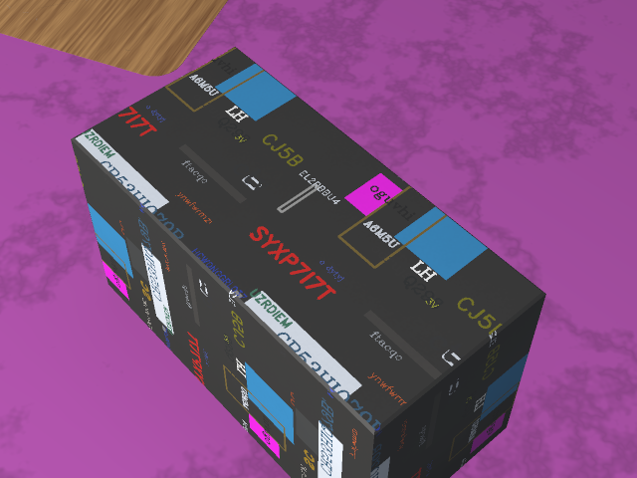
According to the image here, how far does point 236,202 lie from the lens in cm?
28.1

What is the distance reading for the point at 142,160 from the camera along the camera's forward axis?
290mm

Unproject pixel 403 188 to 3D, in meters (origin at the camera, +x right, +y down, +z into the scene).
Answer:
(0.023, -0.014, 0.284)

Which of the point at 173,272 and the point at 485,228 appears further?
the point at 485,228

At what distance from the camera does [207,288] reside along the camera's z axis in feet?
0.897

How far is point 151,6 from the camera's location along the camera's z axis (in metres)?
0.443

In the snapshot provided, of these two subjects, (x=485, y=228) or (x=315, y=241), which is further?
(x=485, y=228)

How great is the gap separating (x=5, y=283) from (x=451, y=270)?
16.4 centimetres

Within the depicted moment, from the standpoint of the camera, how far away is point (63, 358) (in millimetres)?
334

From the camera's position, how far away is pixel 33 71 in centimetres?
41.8

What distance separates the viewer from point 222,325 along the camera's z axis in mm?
280

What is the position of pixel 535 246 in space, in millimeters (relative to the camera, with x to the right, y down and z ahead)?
(76, 3, 363)

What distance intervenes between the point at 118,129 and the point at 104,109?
0.112m

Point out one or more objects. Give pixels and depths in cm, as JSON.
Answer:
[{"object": "box", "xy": [305, 278], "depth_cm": 26.5}]

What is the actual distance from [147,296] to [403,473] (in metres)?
0.100

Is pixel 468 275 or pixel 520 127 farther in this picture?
pixel 520 127

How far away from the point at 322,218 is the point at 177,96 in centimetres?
6.3

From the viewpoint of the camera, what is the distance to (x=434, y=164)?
0.387 meters
